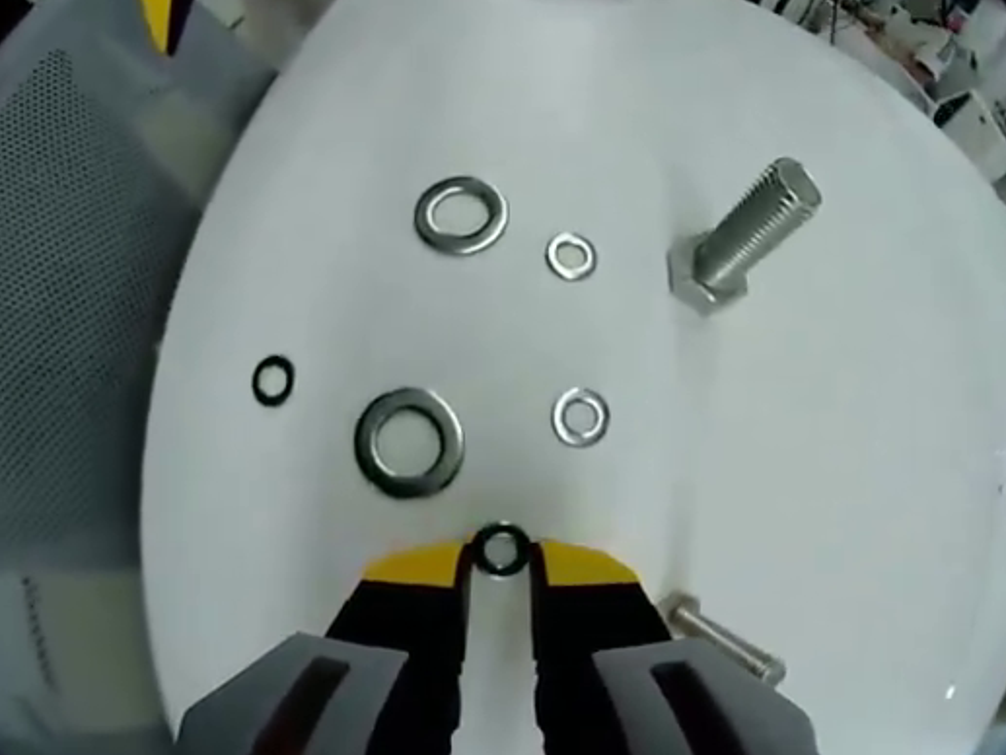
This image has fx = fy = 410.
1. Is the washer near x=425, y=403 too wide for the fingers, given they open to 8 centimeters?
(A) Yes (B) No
B
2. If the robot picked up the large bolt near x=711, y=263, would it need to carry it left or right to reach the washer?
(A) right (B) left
B
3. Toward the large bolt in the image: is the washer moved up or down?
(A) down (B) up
B
